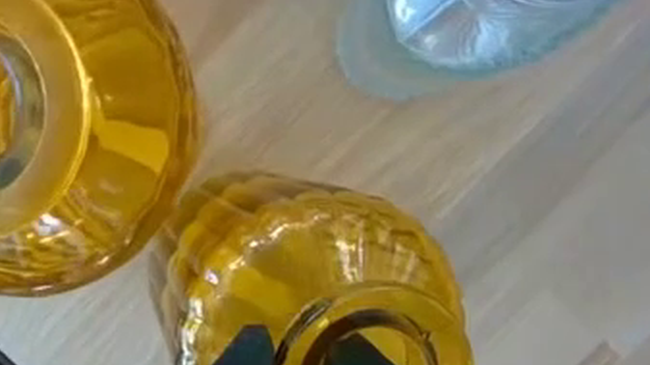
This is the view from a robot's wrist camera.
Check whether the distance from the camera to the yellow vase near (x=309, y=313) is below 6 cm.

no

Please report the distance between the lens and pixel (x=631, y=340). (in cm) Leave out the unit.

25.5

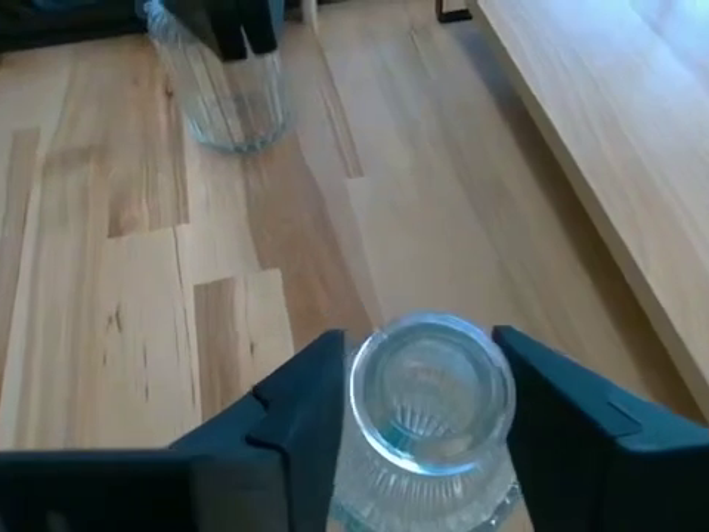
Check whether the distance from the camera to pixel (x=621, y=309) is below 10 cm.

no

Please report the distance between the lens and pixel (x=132, y=315). (in cm) Leave out the unit.

23.9

